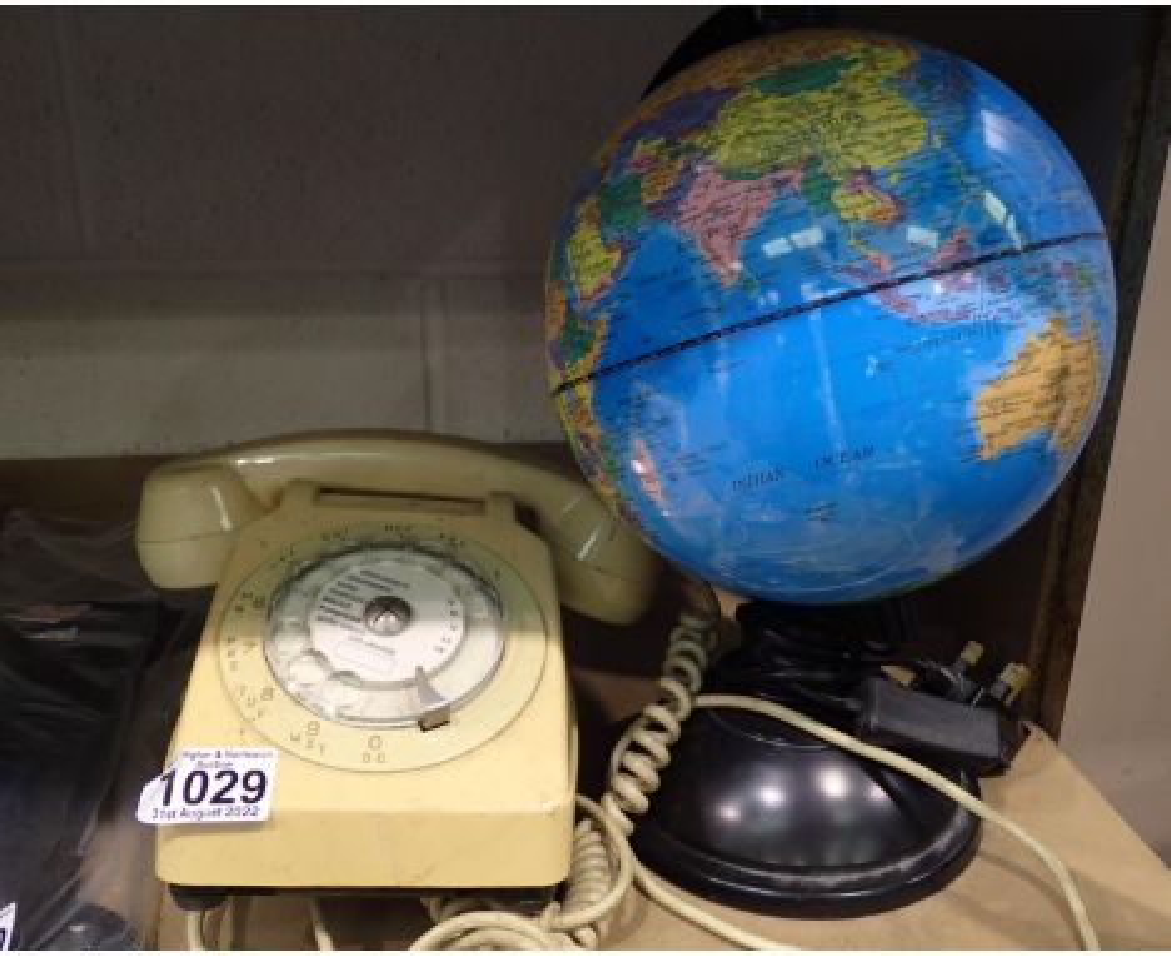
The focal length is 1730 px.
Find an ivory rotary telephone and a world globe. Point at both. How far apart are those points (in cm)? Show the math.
Ivory rotary telephone: pixel (384, 654), depth ~ 72.4 cm
World globe: pixel (831, 316), depth ~ 62.0 cm
Offset in the image plane ~ 21.7 cm
Depth offset = 72.4 - 62.0 = 10.4 cm
Distance = sqrt(offset in the image plane**2 + depth offset**2) = sqrt(21.7**2 + 10.4**2) = 24.1 cm
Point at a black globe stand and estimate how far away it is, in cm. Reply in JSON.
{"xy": [801, 784], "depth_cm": 72.9}
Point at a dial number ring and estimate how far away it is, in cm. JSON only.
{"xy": [404, 729], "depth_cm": 70.0}
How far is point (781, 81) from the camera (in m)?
0.642
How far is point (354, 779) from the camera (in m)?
0.678
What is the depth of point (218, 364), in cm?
95.3
